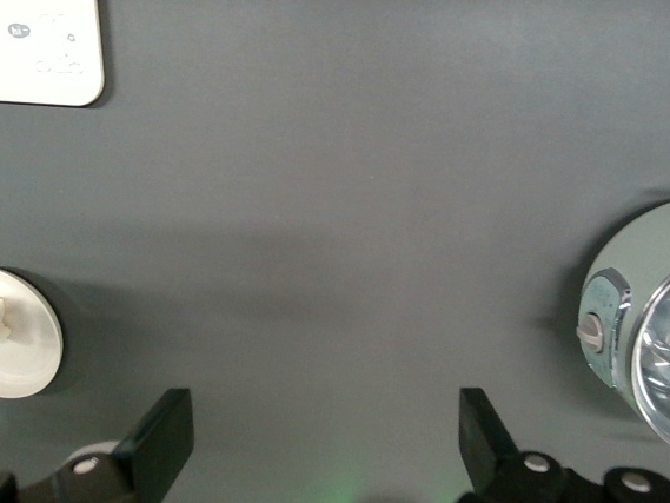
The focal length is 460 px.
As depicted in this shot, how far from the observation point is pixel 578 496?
99mm

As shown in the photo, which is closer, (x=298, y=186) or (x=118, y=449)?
(x=118, y=449)

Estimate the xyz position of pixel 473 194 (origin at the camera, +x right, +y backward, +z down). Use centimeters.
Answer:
(16.0, -51.8, -6.5)

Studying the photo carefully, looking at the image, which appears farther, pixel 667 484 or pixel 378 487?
pixel 378 487

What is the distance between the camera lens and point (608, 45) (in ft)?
1.50

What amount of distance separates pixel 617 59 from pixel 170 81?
1.603ft

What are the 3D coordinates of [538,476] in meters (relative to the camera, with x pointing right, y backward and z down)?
(0.045, -0.099, 0.049)

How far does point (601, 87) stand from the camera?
469 millimetres

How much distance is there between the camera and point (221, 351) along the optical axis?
2.032ft

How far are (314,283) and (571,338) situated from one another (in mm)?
324

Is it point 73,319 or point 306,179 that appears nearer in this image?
point 306,179

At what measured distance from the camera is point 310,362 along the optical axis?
60.7 cm

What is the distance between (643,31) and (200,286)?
22.72 inches

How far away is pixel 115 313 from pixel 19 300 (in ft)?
0.44

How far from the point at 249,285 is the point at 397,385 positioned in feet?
0.77

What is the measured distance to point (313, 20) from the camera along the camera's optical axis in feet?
1.59

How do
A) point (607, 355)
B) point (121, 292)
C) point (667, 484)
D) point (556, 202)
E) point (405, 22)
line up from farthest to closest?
1. point (121, 292)
2. point (556, 202)
3. point (405, 22)
4. point (607, 355)
5. point (667, 484)

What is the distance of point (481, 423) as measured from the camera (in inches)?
4.88

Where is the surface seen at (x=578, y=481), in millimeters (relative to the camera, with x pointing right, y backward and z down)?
(58, -106, 54)

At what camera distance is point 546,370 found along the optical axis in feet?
1.87

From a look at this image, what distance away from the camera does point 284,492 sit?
67.6cm

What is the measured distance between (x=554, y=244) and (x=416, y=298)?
0.17 m

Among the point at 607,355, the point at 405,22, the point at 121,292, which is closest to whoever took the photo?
the point at 607,355
